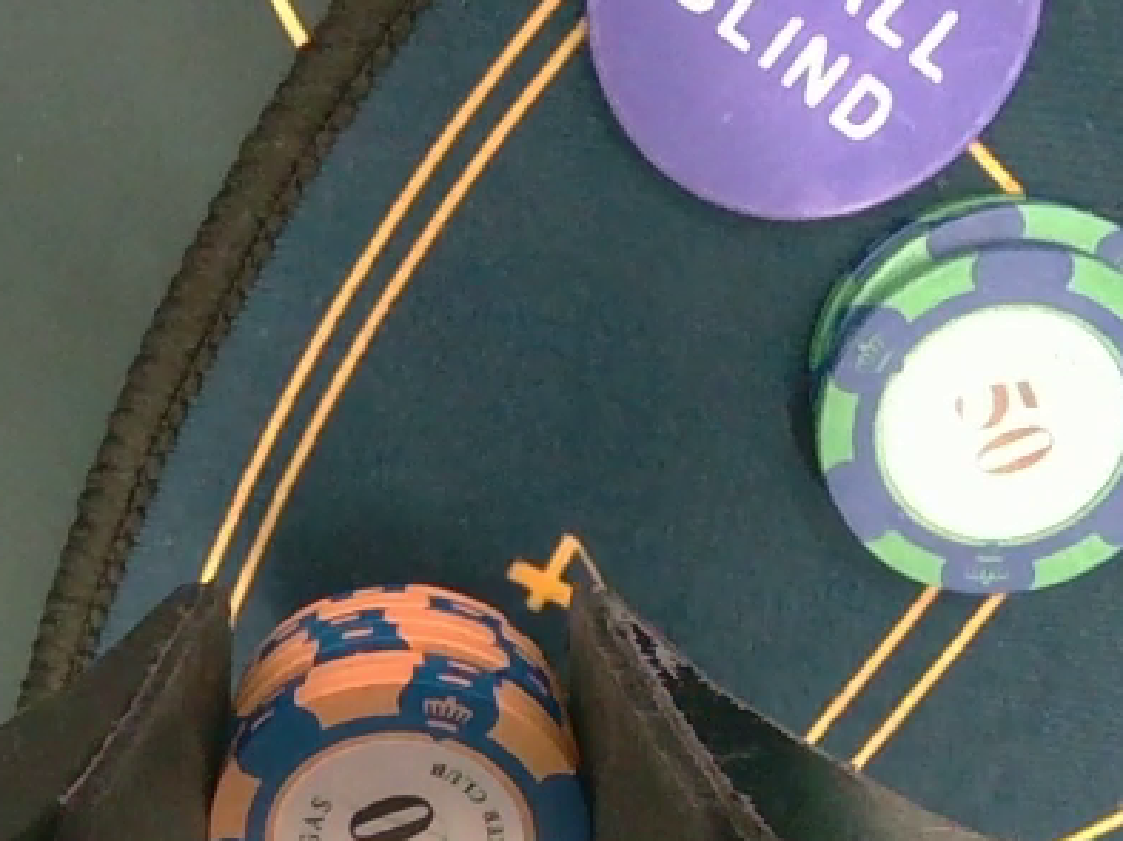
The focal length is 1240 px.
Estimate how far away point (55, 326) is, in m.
0.163
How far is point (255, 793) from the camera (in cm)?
12.6
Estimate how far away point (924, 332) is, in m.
0.133
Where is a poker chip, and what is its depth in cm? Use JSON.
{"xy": [1007, 380], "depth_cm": 13.3}
